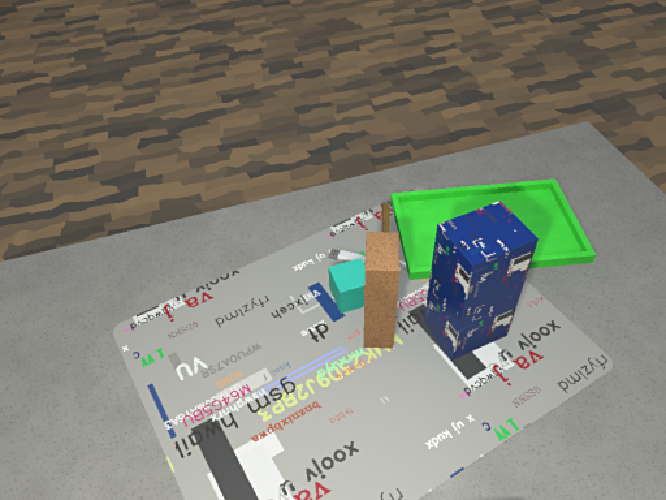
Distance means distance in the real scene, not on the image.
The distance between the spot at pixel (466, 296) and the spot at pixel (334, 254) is 21.5 cm.
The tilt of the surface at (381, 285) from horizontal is 90 degrees.
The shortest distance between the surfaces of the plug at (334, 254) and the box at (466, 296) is 10.1 cm.
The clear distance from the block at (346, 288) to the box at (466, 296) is 6.0 cm.
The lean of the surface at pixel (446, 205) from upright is 89 degrees.
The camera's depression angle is 47 degrees.
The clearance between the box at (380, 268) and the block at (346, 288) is 0.5 cm.
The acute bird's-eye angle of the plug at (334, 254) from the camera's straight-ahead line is 68 degrees.
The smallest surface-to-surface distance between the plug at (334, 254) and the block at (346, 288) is 1.8 cm.
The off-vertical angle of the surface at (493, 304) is 0 degrees.
